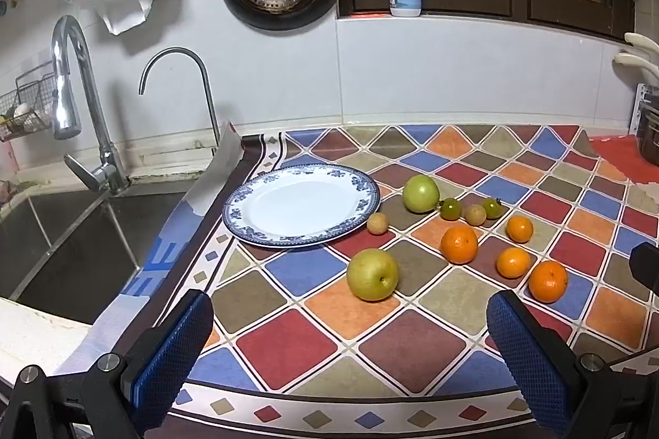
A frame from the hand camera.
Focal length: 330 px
**Question:** Counting pixel rows from the top of the image, which of the yellow-green pear or the green apple has the higher row index?
**Answer:** the yellow-green pear

**Question:** To drag a selection box from the center of the green apple to the center of the yellow-green pear in top-origin pixel coordinates, would the y displacement be negative or positive?
**Answer:** positive

